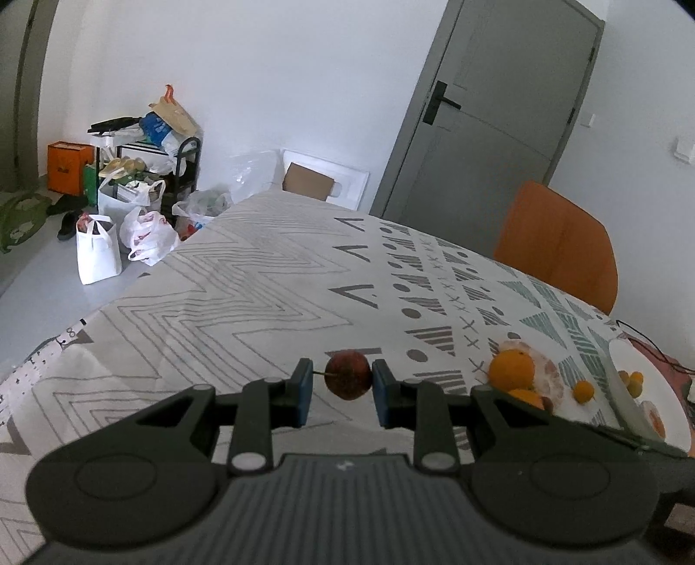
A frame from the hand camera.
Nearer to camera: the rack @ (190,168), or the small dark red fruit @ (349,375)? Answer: the small dark red fruit
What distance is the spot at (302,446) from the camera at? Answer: 0.16 meters
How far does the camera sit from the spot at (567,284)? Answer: 0.76 meters
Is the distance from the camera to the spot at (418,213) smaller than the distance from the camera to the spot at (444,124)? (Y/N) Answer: N
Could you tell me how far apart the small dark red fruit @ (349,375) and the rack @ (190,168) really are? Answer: 1.78 meters
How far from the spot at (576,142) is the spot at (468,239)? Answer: 0.88 meters
